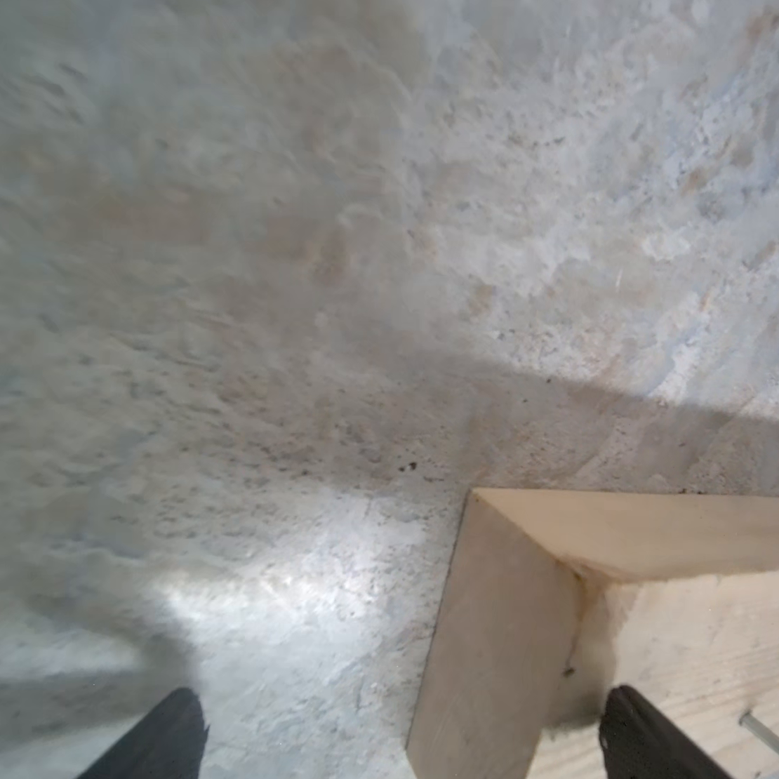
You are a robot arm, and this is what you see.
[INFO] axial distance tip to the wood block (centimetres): 1.1
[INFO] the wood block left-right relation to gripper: right
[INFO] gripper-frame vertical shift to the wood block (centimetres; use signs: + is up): 1.4
